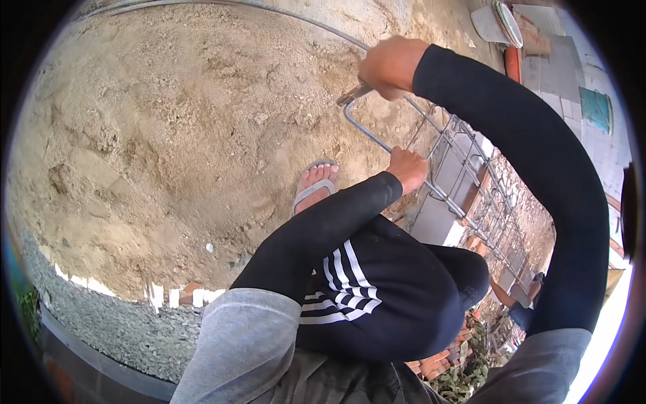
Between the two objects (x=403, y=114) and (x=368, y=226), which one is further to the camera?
(x=403, y=114)

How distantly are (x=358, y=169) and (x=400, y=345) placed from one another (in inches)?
21.72

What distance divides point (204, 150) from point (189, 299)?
1.480 ft

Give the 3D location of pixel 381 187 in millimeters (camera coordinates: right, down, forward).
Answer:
(101, -45, 336)

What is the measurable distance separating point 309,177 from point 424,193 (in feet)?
1.707

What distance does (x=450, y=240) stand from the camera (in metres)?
0.658

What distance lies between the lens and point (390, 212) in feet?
2.502

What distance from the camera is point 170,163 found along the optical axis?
323 mm

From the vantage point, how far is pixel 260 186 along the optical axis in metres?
0.519

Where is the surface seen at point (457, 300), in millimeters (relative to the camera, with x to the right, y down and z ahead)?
(157, 100, 183)

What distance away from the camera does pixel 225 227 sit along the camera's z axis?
0.517m

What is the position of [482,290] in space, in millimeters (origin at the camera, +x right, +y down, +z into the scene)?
(328, 156, 303)

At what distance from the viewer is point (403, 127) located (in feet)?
2.133

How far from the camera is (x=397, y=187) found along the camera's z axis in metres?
0.347

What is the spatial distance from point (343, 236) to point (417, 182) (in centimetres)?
18.7

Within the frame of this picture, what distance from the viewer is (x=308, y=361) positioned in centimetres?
20.8

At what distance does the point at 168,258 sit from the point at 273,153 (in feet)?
1.295

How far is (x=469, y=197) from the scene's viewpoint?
0.595m

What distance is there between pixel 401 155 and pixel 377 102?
293 mm

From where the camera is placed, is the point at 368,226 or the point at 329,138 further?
the point at 329,138
